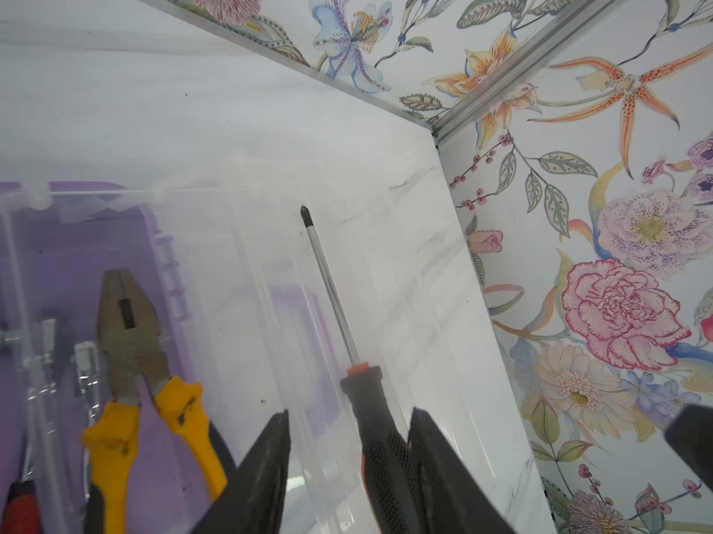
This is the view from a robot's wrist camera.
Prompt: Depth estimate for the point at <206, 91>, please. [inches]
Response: 12.2 in

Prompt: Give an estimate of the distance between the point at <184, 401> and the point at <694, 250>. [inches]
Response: 23.0 in

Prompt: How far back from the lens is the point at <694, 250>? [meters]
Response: 0.395 m

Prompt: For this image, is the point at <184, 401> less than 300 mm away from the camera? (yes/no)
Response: yes

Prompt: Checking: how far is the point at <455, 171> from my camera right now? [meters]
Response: 0.653 m

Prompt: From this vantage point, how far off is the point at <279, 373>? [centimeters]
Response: 26.9 cm

